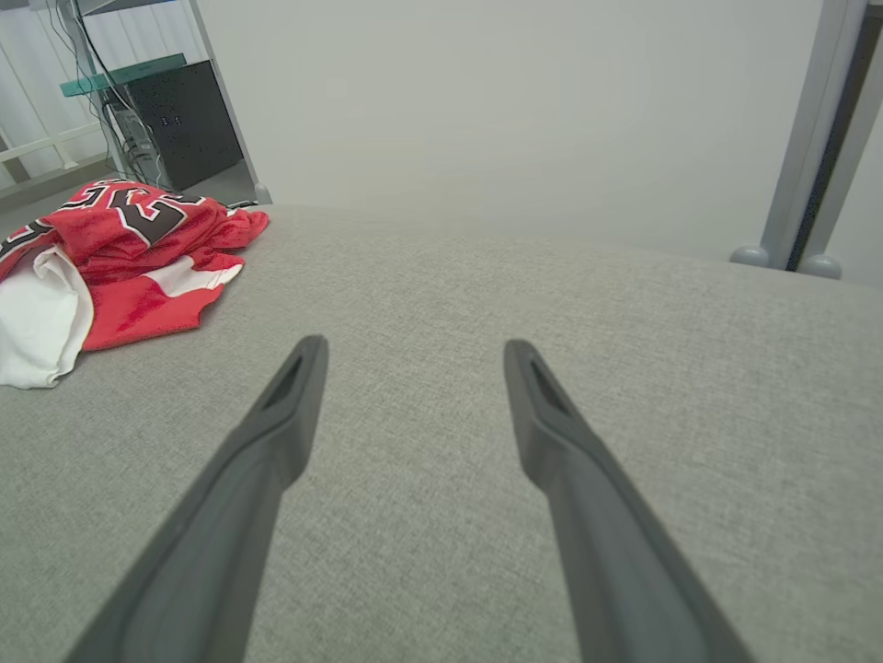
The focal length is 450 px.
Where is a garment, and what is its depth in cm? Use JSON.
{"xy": [104, 277], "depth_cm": 33.6}
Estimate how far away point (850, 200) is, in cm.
45.0
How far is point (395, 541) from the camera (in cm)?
16.5
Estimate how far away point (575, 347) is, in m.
0.240
